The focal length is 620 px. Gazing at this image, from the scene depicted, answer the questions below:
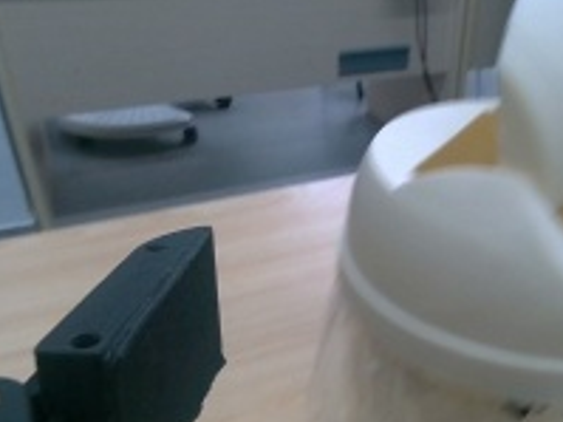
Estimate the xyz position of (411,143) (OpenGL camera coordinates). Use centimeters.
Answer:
(4.5, 2.3, -20.6)

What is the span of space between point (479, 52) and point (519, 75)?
5.574ft

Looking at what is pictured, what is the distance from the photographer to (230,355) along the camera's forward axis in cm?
36.6

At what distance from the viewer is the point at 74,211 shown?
1718 mm

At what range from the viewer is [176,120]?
2.005 meters

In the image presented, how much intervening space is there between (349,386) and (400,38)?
1.539m

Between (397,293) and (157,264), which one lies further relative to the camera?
(397,293)

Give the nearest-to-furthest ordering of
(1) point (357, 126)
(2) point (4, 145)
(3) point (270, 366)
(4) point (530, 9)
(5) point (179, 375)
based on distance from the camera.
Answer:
(5) point (179, 375), (4) point (530, 9), (3) point (270, 366), (2) point (4, 145), (1) point (357, 126)

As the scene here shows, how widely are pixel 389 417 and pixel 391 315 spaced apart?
3.8 cm

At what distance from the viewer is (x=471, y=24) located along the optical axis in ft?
5.465

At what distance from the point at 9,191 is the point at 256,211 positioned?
1.139m

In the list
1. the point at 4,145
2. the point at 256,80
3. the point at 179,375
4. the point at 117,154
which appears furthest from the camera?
the point at 117,154

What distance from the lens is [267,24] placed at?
1.513 metres

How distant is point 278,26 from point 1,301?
122.7cm

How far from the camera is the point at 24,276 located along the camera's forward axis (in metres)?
0.446

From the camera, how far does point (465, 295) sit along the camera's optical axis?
161 mm

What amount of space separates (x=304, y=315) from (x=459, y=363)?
0.766 ft

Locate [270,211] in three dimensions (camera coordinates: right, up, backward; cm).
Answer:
(-0.8, 0.0, -51.3)

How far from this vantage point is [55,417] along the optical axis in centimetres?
6.9

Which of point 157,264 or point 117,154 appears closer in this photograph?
point 157,264

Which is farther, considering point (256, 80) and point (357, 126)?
point (357, 126)

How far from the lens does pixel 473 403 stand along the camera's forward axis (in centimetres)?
17.0

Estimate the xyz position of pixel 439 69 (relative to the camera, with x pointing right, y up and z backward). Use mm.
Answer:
(451, 402, -1711)
